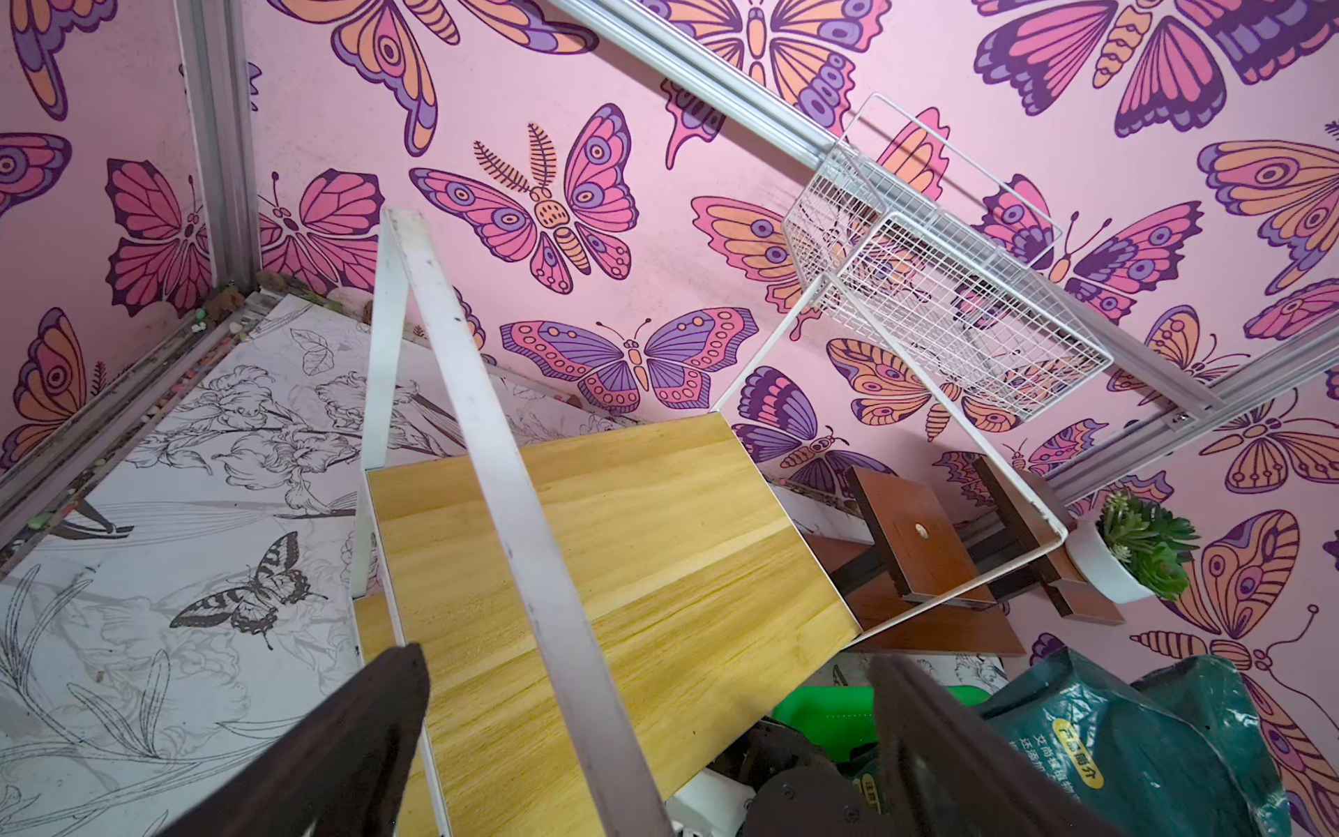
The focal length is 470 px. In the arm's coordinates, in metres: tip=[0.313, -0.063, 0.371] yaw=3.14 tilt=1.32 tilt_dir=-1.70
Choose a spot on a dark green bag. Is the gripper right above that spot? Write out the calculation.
Dark green bag: at (1155, 748)
Going straight down, the gripper lands at: (476, 812)
Offset right in the picture ≈ 0.314 m
Offset up in the picture ≈ 0.030 m
Picture right, in the arm's axes = (cos(yaw), sin(yaw)) = (cos(3.14), sin(3.14)) = (-1.000, 0.002)
Picture up, in the arm's axes = (-sin(yaw), cos(yaw)) = (-0.002, -1.000)
Move = offset right × picture right + offset up × picture up = 0.314 × (-1.000, 0.002) + 0.030 × (-0.002, -1.000) = (-0.314, -0.029) m
New position = tip + move = (0.313, -0.063) + (-0.314, -0.029) = (-0.001, -0.092) m
Distance to move = √((-0.314)² + (-0.029)²) = 0.315 m
Lined up (within 0.02 m)? 0.315 ≥ 0.02, so no
